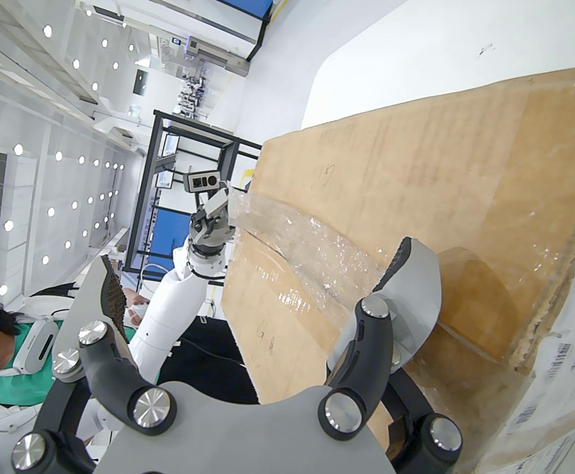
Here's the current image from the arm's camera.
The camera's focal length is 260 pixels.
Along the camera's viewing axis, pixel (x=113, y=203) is 504.5 cm out.
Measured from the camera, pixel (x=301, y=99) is 235.7 cm away.
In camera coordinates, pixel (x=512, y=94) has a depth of 10.3 cm.
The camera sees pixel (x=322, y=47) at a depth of 217.4 cm.
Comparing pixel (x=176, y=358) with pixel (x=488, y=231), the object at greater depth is pixel (x=176, y=358).
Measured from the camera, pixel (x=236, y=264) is 33.1 cm away.
